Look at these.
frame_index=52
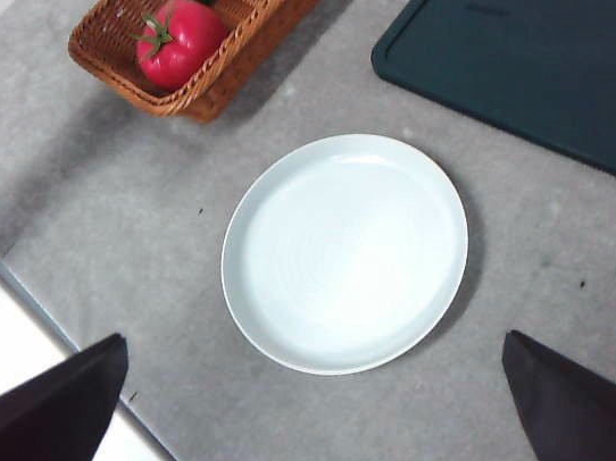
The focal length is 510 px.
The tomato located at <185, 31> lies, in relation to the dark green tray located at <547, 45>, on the left side of it in the image.
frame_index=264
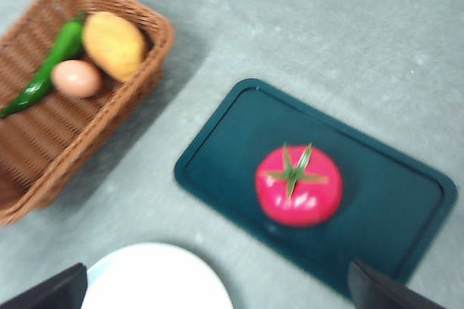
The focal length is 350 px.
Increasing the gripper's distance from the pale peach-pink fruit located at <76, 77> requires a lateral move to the right.
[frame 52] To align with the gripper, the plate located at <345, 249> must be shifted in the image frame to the left.
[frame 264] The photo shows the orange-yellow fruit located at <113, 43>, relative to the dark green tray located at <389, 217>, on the left.
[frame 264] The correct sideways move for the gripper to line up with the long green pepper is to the left.
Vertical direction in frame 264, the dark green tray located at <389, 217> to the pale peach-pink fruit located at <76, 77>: up.
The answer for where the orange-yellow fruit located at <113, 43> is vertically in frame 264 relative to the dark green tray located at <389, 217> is up.
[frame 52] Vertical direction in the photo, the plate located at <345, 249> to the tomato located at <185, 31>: up.
